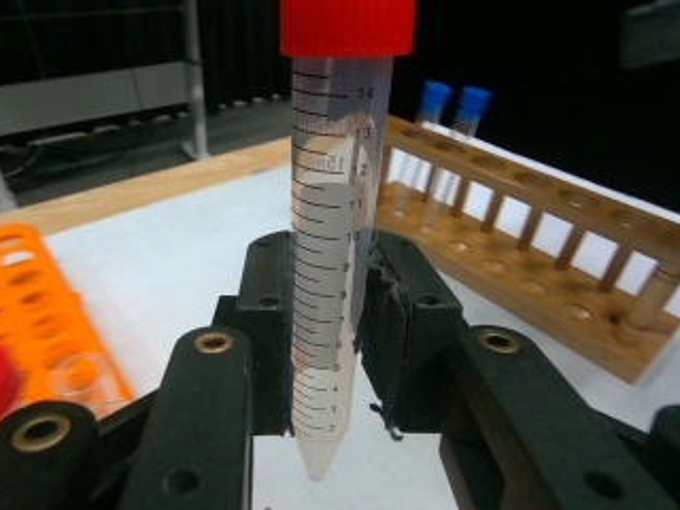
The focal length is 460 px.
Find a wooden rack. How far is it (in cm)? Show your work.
Pixel: (610, 324)
Edge pixels: (513, 310), (562, 181)
Apparent size = √((562 - 513)² + (310 - 181)²) = 138 px
Physical size ≈ 8.9 cm
Distance from the camera = focal length · physical size / apparent size = 460 · 8.9 / 138 = 29.7 cm
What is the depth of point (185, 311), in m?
0.305
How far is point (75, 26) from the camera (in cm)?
170.6
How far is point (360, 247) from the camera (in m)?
0.079
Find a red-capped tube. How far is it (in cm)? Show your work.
Pixel: (330, 26)
Edge pixels: (281, 28), (411, 28)
Apparent size = 411 - 281 = 130 px
Physical size ≈ 1.8 cm
Distance from the camera = focal length · physical size / apparent size = 460 · 1.8 / 130 = 6.4 cm
